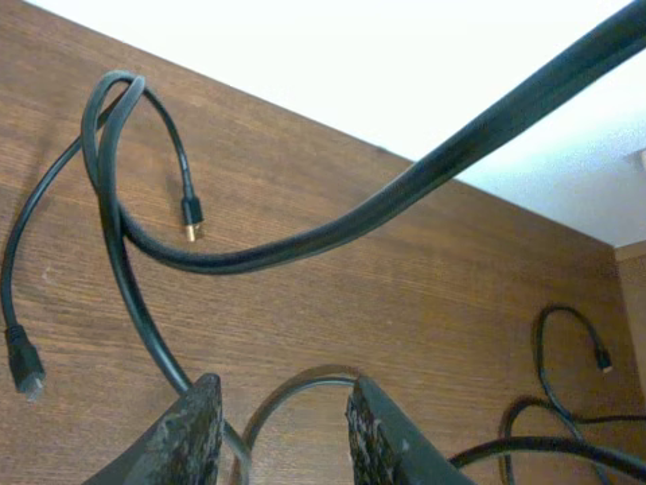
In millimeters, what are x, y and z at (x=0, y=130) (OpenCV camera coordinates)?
(-218, -76, 279)

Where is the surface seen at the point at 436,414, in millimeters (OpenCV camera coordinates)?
(103, 156, 404)

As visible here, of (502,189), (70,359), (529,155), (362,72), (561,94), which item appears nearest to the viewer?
(561,94)

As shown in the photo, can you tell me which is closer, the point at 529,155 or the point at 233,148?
the point at 233,148

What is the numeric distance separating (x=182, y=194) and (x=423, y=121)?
241 mm

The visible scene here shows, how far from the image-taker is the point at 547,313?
539 mm

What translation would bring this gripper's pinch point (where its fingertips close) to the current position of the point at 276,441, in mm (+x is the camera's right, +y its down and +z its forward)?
(-27, 111, 222)

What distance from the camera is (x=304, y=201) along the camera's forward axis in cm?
39.8

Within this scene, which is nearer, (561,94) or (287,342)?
(561,94)

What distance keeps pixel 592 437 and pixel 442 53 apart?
0.46 m

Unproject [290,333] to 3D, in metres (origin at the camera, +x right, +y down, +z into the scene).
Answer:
(-0.027, 0.073, 0.350)

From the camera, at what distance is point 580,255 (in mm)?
625

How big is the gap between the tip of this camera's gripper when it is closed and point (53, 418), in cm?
22.9

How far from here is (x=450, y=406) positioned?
41.5cm

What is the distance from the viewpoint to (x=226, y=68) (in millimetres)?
373

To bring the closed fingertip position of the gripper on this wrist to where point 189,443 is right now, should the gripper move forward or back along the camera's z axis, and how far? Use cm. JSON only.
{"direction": "back", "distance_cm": 3.1}

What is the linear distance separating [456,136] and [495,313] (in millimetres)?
451

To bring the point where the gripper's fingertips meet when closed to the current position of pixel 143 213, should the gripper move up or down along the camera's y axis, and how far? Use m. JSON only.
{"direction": "up", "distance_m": 0.055}

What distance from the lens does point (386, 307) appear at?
411 mm

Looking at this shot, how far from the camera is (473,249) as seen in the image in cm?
50.3

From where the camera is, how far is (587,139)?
0.45 metres

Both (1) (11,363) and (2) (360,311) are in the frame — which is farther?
(2) (360,311)

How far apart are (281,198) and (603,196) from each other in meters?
0.41

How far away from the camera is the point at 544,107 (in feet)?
0.23

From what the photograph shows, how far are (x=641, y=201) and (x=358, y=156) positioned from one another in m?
0.37

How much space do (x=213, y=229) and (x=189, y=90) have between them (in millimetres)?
126

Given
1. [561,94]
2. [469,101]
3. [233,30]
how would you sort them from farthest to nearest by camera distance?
[469,101], [233,30], [561,94]
